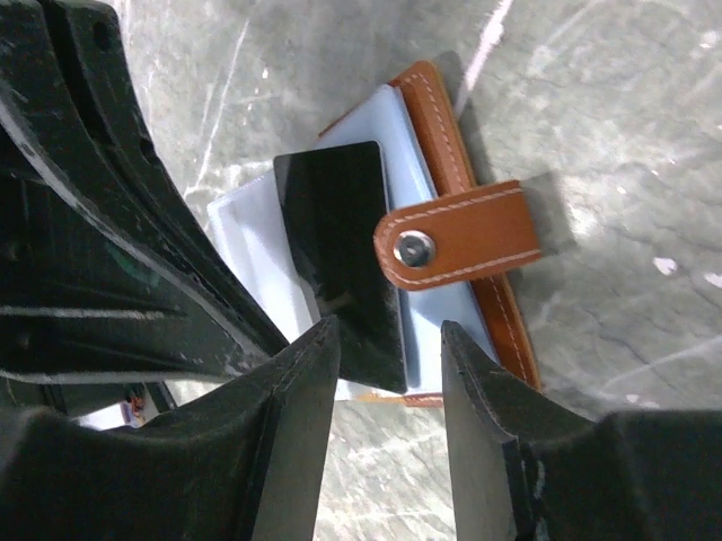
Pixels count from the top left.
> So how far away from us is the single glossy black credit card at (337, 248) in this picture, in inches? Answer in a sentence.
From where the picture was taken, the single glossy black credit card at (337, 248) is about 6.8 inches away.
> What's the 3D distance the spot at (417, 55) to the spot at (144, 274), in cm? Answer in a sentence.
The distance of the spot at (417, 55) from the spot at (144, 274) is about 10.2 centimeters.
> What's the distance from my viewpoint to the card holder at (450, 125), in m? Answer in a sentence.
The camera sees the card holder at (450, 125) at a depth of 0.133 meters.
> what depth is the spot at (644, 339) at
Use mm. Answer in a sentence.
The spot at (644, 339) is at a depth of 111 millimeters.
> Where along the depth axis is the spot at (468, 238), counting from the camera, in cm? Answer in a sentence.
From where the picture was taken, the spot at (468, 238) is about 11.9 centimeters away.
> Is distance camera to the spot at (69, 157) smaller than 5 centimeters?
No
